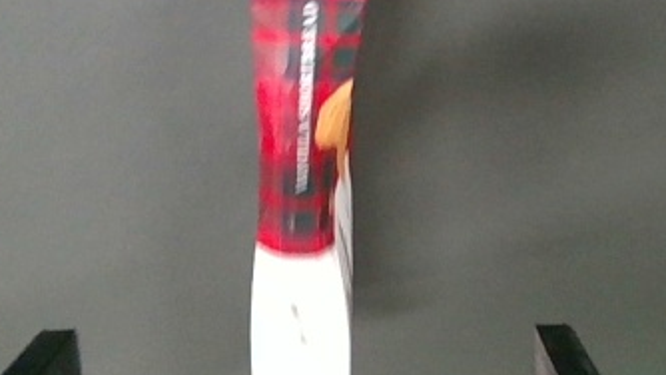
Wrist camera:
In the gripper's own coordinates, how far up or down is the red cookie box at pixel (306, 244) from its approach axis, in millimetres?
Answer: down 29
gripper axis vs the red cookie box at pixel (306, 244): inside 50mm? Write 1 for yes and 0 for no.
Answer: 1
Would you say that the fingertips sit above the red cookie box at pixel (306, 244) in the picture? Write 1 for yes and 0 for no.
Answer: 0
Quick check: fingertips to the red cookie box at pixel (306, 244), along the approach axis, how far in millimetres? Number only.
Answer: 126
